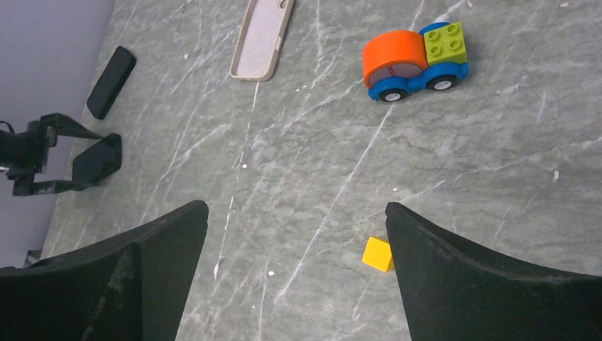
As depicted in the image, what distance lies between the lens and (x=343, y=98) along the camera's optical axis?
0.359 m

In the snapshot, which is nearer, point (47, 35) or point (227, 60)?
point (227, 60)

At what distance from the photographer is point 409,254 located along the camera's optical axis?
4.46 inches

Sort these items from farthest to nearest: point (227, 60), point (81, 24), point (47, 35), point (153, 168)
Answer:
point (81, 24) > point (47, 35) > point (153, 168) > point (227, 60)

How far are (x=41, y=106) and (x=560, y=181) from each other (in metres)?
0.891

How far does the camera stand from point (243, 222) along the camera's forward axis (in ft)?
1.297

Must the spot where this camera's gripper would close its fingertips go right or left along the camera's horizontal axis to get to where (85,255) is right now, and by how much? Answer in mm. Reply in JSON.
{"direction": "left", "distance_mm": 53}

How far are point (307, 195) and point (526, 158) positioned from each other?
0.214 meters

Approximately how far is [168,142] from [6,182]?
1.334 feet

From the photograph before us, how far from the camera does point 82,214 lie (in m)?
0.596

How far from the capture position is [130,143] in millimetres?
563

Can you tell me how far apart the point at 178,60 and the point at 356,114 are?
0.367 meters

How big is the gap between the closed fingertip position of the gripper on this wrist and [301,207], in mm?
210

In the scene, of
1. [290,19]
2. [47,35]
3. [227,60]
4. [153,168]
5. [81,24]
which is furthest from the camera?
[81,24]

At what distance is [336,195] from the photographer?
1.112 feet

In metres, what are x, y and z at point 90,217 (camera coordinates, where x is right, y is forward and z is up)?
(-0.411, 0.581, -0.091)

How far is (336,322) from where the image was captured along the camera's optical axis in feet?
1.015

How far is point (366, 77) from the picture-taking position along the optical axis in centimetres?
30.4

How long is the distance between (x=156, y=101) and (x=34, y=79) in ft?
1.076

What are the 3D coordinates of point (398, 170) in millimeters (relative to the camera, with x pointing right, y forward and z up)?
(93, 310, -1)

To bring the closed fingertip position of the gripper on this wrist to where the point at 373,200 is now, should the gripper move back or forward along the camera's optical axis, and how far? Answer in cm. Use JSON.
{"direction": "forward", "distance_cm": 16.8}

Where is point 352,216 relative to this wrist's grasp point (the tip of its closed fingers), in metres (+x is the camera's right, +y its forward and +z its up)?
(0.054, 0.175, -0.031)

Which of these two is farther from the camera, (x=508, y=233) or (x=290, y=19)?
(x=290, y=19)

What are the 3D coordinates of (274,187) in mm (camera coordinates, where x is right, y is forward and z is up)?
(-40, 382, -22)

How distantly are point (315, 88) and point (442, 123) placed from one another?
157mm

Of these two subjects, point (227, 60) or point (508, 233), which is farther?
point (227, 60)

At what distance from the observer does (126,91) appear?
1.998 feet
